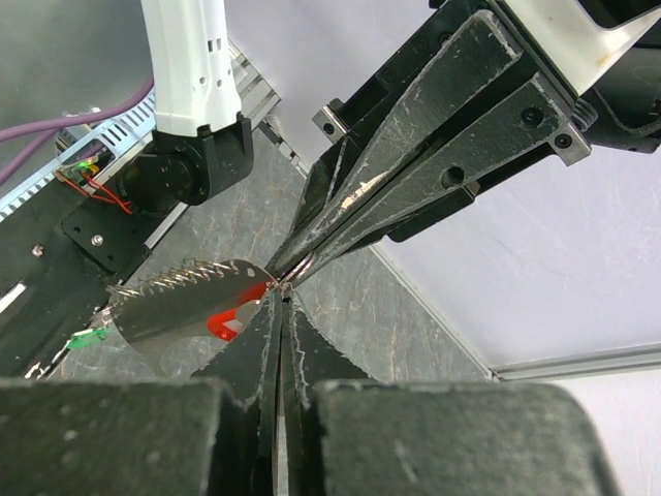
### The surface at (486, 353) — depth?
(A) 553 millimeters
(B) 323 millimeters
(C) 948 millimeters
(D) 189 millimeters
C

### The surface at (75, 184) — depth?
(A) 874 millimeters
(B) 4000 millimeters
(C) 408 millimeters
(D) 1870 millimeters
C

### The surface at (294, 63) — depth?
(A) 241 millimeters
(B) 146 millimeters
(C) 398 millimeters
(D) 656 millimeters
D

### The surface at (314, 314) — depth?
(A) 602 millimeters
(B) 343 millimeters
A

